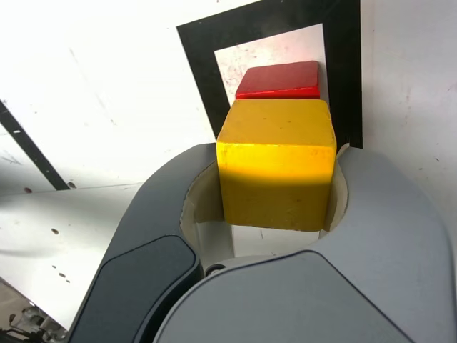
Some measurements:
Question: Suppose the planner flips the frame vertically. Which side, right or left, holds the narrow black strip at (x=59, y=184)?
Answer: left

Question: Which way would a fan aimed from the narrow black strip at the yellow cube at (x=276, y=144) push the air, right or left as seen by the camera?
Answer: right

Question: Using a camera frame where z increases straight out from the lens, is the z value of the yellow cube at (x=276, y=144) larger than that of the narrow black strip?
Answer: no

